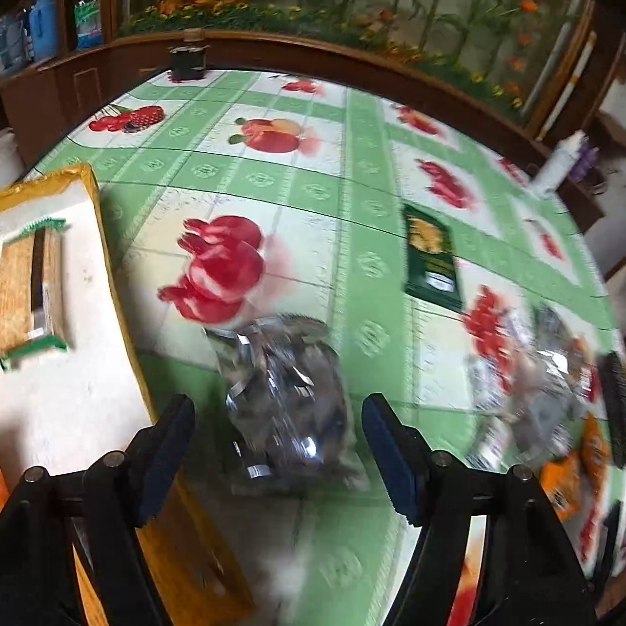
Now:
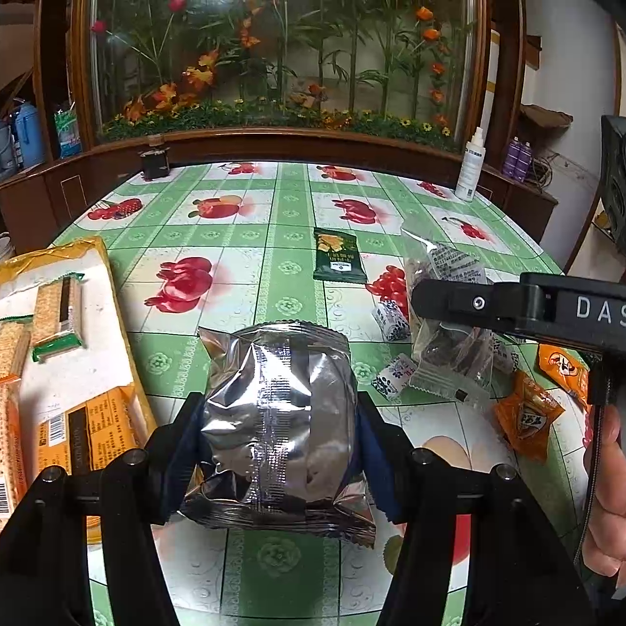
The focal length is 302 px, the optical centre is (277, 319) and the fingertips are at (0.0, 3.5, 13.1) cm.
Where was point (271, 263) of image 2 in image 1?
[349, 251]
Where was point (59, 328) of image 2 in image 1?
[31, 322]
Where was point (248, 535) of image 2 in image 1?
out of view
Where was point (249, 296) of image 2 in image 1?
[318, 309]
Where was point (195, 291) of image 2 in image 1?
[237, 284]
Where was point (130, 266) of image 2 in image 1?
[138, 218]
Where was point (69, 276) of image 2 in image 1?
[44, 225]
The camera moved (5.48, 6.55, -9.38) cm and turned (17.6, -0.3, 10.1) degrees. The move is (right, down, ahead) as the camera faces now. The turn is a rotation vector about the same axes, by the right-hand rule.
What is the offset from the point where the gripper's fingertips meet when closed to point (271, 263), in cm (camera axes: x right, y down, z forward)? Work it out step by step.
Same point in image 1: (349, 251)
Lens distortion: small
Corrected for the turn = (349, 251) rotated by (-17.6, 0.3, -10.1) degrees = (344, 333)
Disparity in x = 344 - 271 = 73 px
Pixels from centre = 344 - 277 = 67 px
Depth = (focal length * move right - pixels from centre * move ahead) / disparity = (302 * 5.48 - 67 * (-9.38)) / 73 = (1654.96 - (-628.46)) / 73 = 2283.42 / 73 = 31.3 cm
Right of the camera = (x - centre x) * depth / focal length = (271 - 277) * 31.3 / 302 = -0.6 cm
Down from the camera = (y - centre y) * depth / focal length = (263 - 319) * 31.3 / 302 = -5.8 cm
From the fingertips = (right, down, depth) - fingertips = (-0.6, -5.8, 31.3) - (0.0, 3.5, 13.1) = (-0.6, -9.3, 18.2) cm
Would the fingertips close on that exact spot? no
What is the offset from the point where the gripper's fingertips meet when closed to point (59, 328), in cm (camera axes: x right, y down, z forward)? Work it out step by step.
Same point in image 1: (31, 322)
Lens distortion: too large to triangulate
Estimated depth ≈ 20.3 cm
Right of the camera ≈ -18.2 cm
Down from the camera ≈ 0.7 cm
From the fingertips = (right, down, depth) - fingertips = (-18.2, 0.7, 20.3) - (0.0, 3.5, 13.1) = (-18.2, -2.8, 7.2) cm
Would the fingertips close on that exact spot? no
